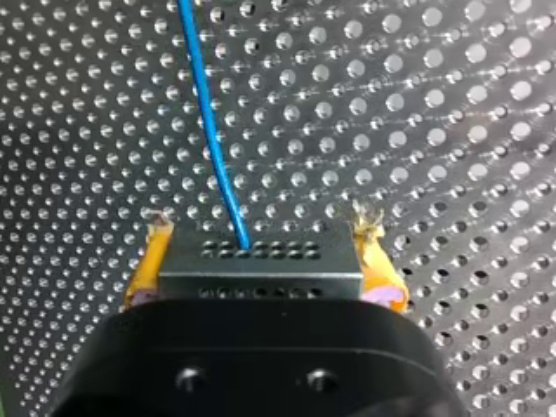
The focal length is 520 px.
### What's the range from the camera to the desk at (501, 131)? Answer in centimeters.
26.8

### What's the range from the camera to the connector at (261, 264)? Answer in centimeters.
10.8

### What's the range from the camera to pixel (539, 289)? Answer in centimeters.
28.4

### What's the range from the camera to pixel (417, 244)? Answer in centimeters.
30.2

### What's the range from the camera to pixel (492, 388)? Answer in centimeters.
31.1

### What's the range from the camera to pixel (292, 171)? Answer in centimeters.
31.9

